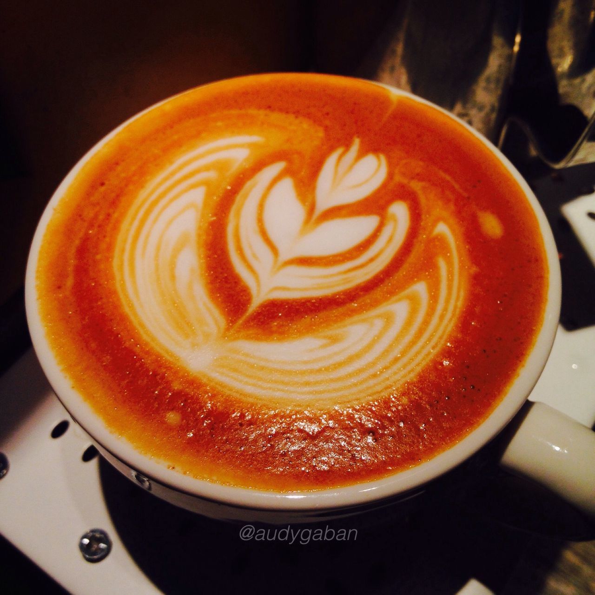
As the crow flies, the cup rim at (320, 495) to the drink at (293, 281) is 0.046 meters.
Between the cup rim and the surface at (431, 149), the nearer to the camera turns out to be the cup rim.
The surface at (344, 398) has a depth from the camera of 0.137 meters.
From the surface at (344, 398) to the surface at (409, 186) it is 0.054 meters.
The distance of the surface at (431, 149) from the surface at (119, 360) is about 0.083 meters.
